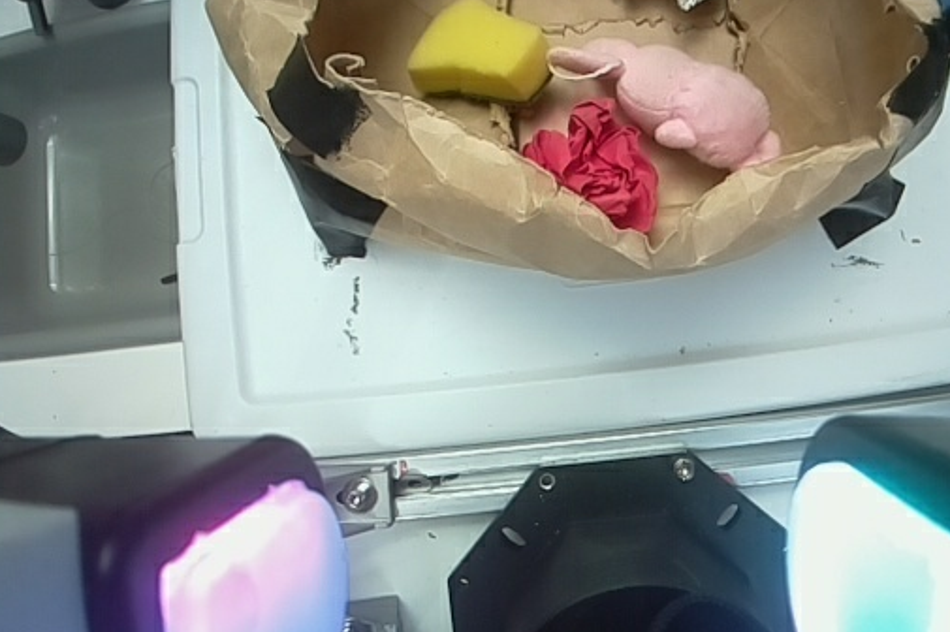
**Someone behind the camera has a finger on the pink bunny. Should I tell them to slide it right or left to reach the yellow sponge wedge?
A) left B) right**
A) left

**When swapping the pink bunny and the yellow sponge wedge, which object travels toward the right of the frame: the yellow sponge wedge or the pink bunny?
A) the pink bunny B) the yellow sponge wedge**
B) the yellow sponge wedge

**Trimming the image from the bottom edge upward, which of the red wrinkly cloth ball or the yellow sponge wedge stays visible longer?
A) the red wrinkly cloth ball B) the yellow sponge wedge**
B) the yellow sponge wedge

